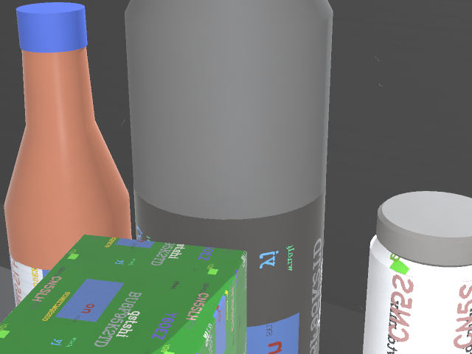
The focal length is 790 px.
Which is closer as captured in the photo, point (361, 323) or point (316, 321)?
point (316, 321)

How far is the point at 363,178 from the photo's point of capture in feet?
2.561

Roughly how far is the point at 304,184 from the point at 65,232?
0.112 meters

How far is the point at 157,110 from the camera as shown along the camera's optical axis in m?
0.317

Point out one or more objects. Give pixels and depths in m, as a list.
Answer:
- bottle (58, 150): 0.357 m

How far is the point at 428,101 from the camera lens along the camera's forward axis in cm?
71.9

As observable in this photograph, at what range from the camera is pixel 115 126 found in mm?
941

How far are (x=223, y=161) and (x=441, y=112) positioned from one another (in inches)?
17.65

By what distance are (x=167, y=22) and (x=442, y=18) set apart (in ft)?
1.464

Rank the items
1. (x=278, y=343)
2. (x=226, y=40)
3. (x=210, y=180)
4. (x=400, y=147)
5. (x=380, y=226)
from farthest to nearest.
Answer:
(x=400, y=147)
(x=380, y=226)
(x=278, y=343)
(x=210, y=180)
(x=226, y=40)

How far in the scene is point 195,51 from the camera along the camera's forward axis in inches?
11.77

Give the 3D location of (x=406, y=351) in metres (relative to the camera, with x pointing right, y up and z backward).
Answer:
(0.081, -0.083, -0.374)

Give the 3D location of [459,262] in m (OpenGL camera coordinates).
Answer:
(0.101, -0.038, -0.354)

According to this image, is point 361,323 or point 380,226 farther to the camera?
point 361,323

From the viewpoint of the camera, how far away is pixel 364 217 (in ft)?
2.604

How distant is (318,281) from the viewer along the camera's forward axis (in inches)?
14.32

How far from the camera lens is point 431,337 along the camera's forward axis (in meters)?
0.366

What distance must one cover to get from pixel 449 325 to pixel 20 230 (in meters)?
0.203
